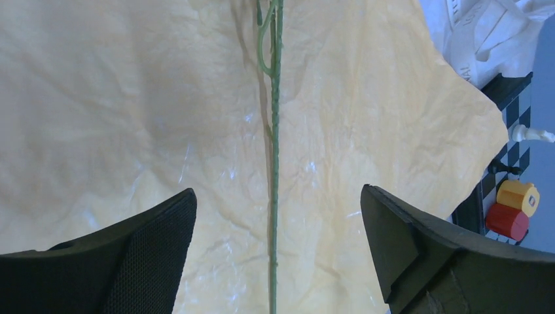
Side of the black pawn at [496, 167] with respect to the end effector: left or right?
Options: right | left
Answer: right
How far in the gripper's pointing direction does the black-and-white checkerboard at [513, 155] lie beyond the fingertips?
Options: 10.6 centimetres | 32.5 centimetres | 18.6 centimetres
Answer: 18.6 centimetres
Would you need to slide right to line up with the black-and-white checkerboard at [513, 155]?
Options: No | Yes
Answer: Yes
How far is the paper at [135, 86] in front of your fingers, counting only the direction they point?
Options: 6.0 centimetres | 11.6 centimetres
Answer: 6.0 centimetres
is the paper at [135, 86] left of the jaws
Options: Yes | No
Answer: Yes
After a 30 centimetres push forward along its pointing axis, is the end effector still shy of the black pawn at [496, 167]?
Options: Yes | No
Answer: No
